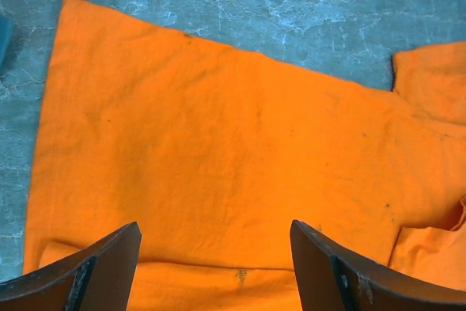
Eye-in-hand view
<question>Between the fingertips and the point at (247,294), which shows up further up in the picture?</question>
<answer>the fingertips</answer>
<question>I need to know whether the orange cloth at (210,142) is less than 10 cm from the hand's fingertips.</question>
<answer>no</answer>
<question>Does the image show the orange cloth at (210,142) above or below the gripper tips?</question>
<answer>above</answer>
